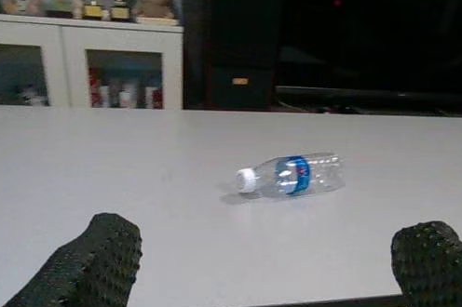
Viewed from the camera, which direction does the white cap at 246,175 move if it trades places with the bottle at 317,172: left or right?
Right.
To pan the camera from the bottle at 317,172 toward the white cap at 246,175, which way should it turn, left or right?
Left.
